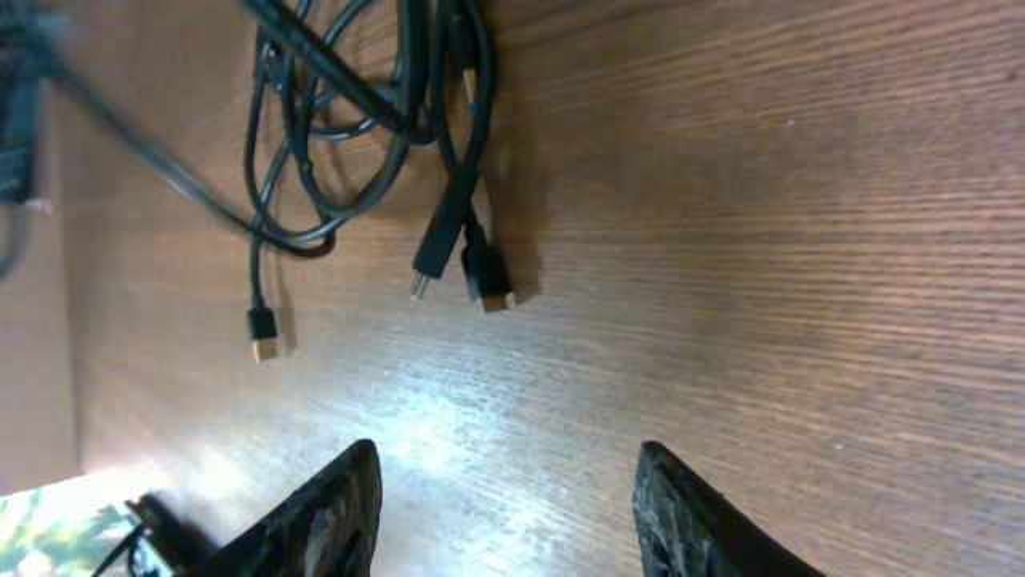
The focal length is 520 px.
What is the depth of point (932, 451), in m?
0.117
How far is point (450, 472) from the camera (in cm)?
22.7
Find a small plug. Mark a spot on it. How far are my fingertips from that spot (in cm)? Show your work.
Where the fingertips would meet: pixel (507, 477), depth ≈ 9.5 cm
Small plug: pixel (261, 314), depth ≈ 32.3 cm
Ahead = object depth - fingertip depth = 32.3 - 9.5 = 22.8 cm
Right of the fingertips ≈ -15.4 cm
Down from the fingertips ≈ -1.7 cm
Total distance = sqrt(ahead^2 + right^2 + down^2) = sqrt(22.8^2 + (-15.4)^2 + (-1.7)^2) = 27.6 cm
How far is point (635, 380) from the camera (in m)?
0.166
